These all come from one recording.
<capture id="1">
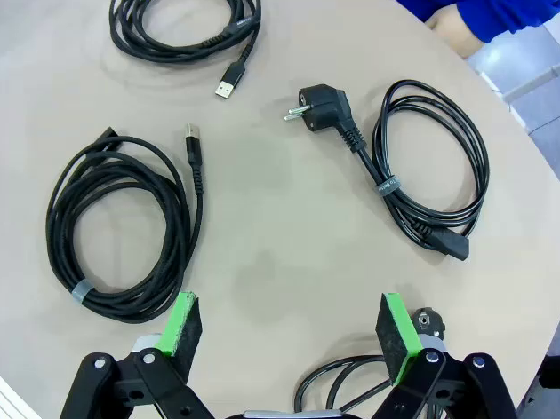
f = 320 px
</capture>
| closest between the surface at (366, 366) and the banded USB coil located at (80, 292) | the banded USB coil located at (80, 292) |
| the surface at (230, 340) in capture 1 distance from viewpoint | 23.9 cm |
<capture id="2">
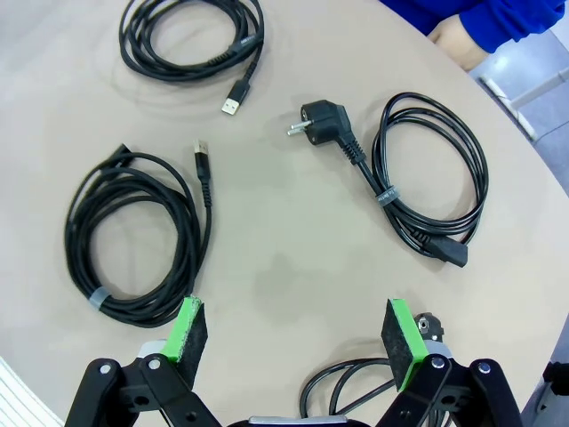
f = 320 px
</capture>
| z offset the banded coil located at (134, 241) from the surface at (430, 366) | 16.9 cm |
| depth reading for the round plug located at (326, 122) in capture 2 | 26.1 cm |
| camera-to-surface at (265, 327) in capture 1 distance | 24.6 cm |
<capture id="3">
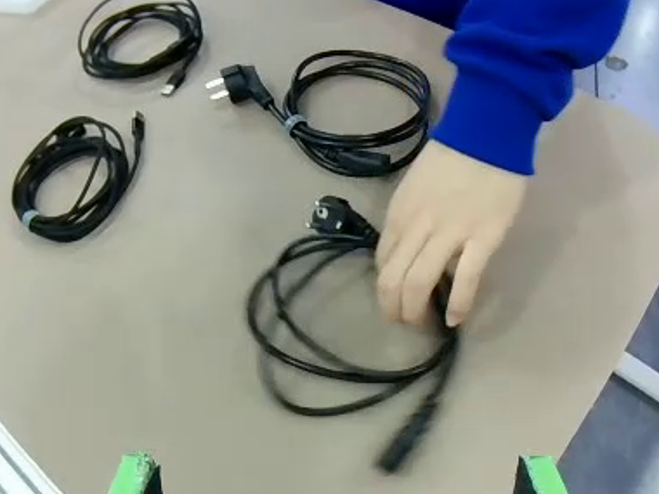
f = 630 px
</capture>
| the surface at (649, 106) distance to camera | 179.9 cm |
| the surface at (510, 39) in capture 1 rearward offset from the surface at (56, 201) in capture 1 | 135.7 cm |
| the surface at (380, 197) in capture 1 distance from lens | 27.7 cm |
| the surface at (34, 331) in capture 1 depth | 20.8 cm |
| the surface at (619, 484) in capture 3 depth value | 118.0 cm |
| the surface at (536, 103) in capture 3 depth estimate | 42.1 cm |
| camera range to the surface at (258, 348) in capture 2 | 25.9 cm |
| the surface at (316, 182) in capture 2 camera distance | 28.4 cm |
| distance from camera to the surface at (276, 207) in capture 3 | 54.7 cm |
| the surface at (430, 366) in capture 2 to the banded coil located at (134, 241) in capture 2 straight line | 24.4 cm |
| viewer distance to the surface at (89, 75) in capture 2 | 26.4 cm |
